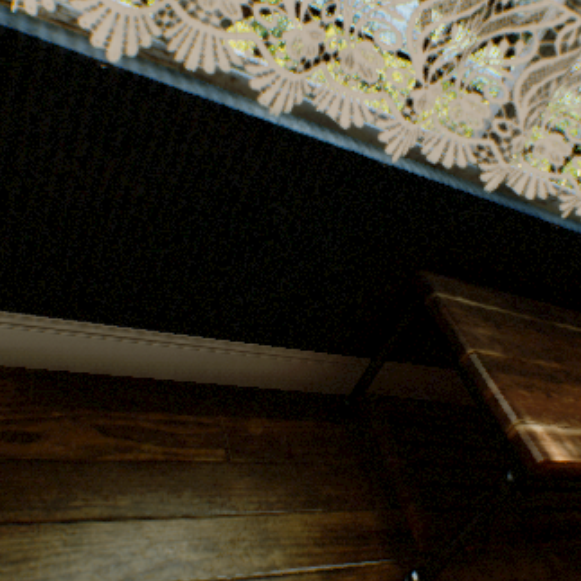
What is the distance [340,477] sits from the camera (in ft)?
5.20

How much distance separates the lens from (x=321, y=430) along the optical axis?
5.61 feet

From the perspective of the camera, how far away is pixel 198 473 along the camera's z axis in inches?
55.8

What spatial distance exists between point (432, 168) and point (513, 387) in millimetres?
639

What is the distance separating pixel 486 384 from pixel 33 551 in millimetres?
972

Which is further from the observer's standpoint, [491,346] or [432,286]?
[432,286]

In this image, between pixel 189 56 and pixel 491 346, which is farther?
pixel 491 346

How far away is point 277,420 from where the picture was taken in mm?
1676

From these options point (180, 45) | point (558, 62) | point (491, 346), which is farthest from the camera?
point (558, 62)

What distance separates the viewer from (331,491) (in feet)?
5.02

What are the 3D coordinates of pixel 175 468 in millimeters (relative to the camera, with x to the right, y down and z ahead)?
(-270, 436, 1406)

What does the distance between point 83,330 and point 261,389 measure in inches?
21.6

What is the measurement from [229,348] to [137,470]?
414mm

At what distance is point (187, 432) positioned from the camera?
4.96 ft

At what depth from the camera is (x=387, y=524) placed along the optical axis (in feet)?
4.96

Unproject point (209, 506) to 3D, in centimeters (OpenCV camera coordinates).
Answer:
(-18, 51, 135)

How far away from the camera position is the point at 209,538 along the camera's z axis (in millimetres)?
1286

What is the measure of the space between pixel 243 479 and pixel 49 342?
58 centimetres

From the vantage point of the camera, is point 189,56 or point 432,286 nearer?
point 189,56

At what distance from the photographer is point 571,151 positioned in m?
2.00

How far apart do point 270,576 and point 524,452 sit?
63cm

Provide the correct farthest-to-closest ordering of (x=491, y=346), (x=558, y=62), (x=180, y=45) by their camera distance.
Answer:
(x=558, y=62), (x=491, y=346), (x=180, y=45)

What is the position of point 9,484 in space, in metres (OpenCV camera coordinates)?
(-0.57, 0.40, 1.22)
